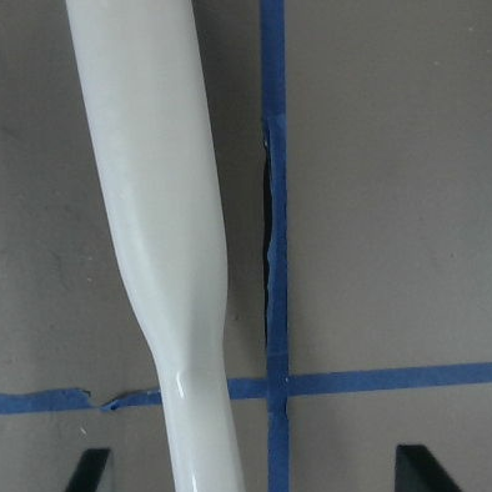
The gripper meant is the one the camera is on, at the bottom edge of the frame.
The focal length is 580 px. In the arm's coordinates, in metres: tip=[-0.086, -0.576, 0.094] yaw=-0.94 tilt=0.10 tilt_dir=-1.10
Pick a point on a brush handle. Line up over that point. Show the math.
Brush handle: pixel (130, 13)
Going straight down, the gripper lands at: (236, 424)
Gap right in the image: about -0.031 m
Gap up in the image: about 0.133 m
Image right, in the arm's axes = (cos(yaw), sin(yaw)) = (cos(-0.94), sin(-0.94)) = (0.590, -0.808)
Image up, in the arm's axes = (-sin(yaw), cos(yaw)) = (0.808, 0.590)
Move = gap right * image right + gap up * image up = -0.031 * (0.590, -0.808) + 0.133 * (0.808, 0.590) = (0.089, 0.104) m
New position = tip + move = (-0.086, -0.576) + (0.089, 0.104) = (0.003, -0.472) m
Length of the move = sqrt(0.089^2 + 0.104^2) = 0.137 m
Lined up already (within 0.02 m)? 0.137 >= 0.02, so no
